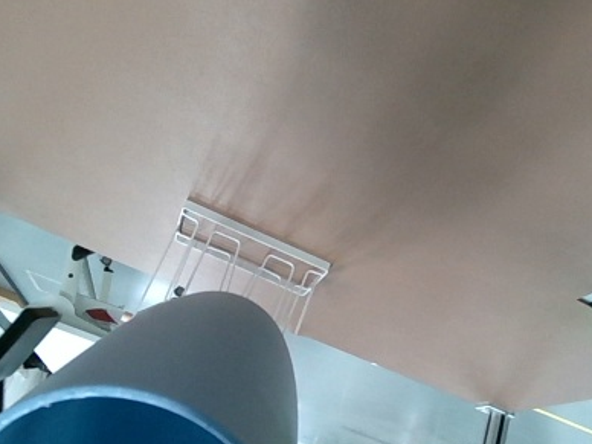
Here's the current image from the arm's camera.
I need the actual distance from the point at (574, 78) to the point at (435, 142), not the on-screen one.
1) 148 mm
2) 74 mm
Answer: 1) 148 mm
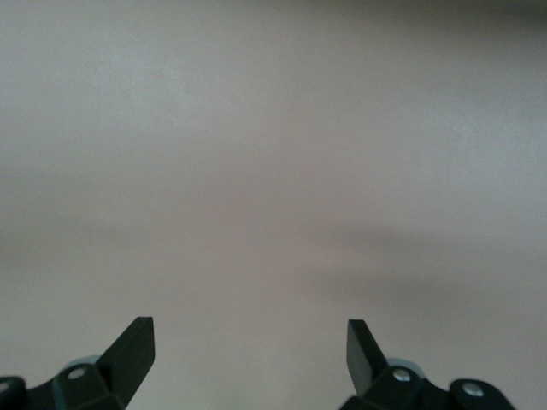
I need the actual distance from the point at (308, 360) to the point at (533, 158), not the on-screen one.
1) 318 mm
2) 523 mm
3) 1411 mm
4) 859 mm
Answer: 2) 523 mm
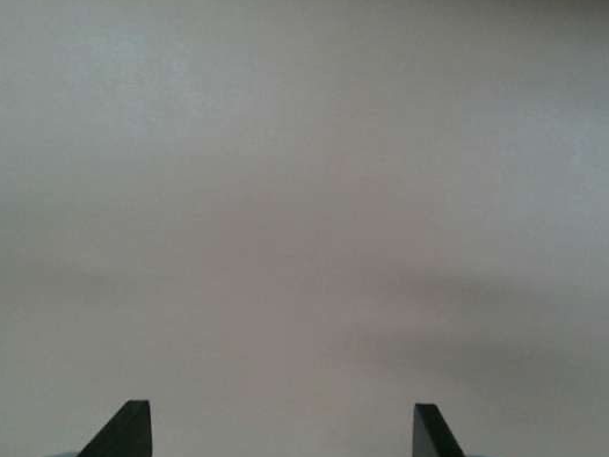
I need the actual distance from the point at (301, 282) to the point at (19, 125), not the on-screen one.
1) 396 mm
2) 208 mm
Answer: 1) 396 mm
